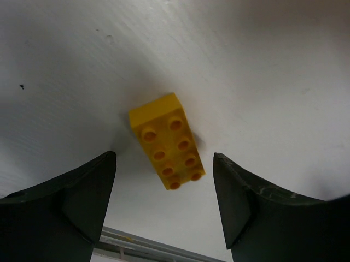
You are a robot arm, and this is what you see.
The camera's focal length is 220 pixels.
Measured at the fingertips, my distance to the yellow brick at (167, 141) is 2 cm.
